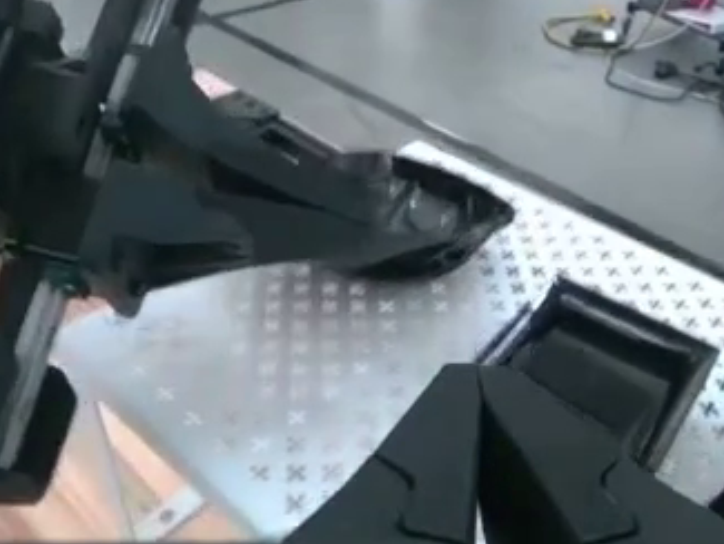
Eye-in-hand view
What's the distance from my viewpoint to the square plate seen at x=598, y=368? (in mm) Format: JSON

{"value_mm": 245}

What's the z-distance of point x=317, y=10 from the camera? (in mm) Format: JSON

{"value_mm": 3325}

So how far away from us is point x=237, y=277 in this picture? (in mm) Format: JSON

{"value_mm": 305}

From this vantage point, how far off is point x=591, y=306? (in mm) Format: JSON

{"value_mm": 260}

Find the depth of point x=526, y=264. (in mm) Format: JSON

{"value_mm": 319}

Does point x=651, y=328 sit beyond the 600 mm mark from the camera? Format: JSON

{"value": false}

Range to point x=446, y=148? (in mm) Format: JSON

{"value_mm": 2358}

